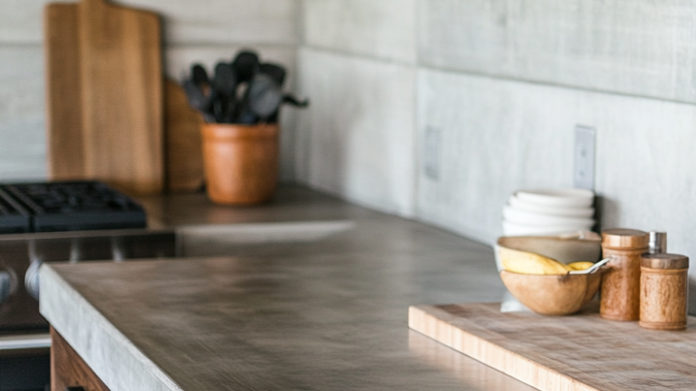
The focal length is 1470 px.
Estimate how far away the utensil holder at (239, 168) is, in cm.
325.8
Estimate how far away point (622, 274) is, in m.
1.845
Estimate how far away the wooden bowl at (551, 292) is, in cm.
185.4
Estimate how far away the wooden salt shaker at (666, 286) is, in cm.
178.2
